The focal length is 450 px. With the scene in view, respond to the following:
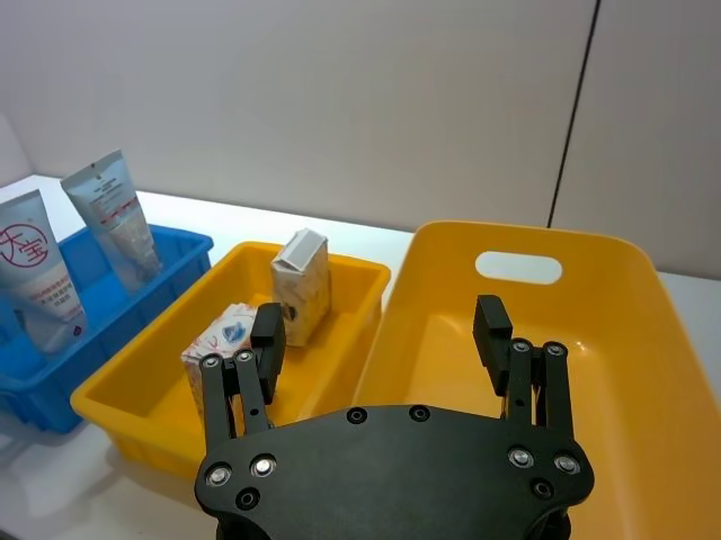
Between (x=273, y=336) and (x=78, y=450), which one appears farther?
(x=78, y=450)

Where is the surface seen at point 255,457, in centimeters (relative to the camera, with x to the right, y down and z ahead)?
(-2.7, 4.7, 11.1)

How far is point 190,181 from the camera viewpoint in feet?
2.48

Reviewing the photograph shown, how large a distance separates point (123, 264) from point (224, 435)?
414mm

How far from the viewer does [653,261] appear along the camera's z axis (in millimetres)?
564

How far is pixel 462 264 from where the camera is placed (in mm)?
451

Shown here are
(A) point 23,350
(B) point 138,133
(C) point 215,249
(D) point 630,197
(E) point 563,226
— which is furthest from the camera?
(B) point 138,133

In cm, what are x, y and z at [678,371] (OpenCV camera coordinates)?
(21.4, 6.9, 29.6)

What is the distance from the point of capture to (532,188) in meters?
0.56

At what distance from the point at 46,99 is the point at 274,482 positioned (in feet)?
3.00

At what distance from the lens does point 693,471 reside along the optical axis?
0.856ft

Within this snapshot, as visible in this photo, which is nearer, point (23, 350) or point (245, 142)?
point (23, 350)

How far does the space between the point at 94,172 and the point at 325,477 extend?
1.443 feet

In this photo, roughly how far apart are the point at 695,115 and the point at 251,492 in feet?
1.85

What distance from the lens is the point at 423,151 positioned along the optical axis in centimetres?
58.6

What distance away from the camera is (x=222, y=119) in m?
0.66

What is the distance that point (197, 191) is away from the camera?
0.76 metres

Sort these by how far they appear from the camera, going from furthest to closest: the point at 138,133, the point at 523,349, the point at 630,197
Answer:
the point at 138,133
the point at 630,197
the point at 523,349

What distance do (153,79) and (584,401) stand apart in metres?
0.71

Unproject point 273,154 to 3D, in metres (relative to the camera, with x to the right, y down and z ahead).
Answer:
(-0.133, -0.175, 0.669)

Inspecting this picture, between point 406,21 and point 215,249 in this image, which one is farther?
point 215,249

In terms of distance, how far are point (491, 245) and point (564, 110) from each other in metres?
0.20

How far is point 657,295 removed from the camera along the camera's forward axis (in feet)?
1.13
